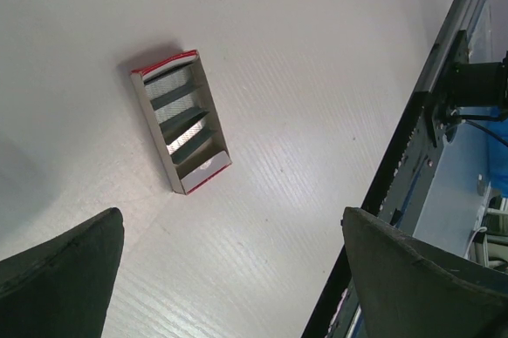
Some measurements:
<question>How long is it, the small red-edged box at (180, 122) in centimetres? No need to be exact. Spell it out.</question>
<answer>seven centimetres</answer>
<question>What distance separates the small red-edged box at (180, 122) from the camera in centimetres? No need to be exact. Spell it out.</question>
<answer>twenty centimetres</answer>
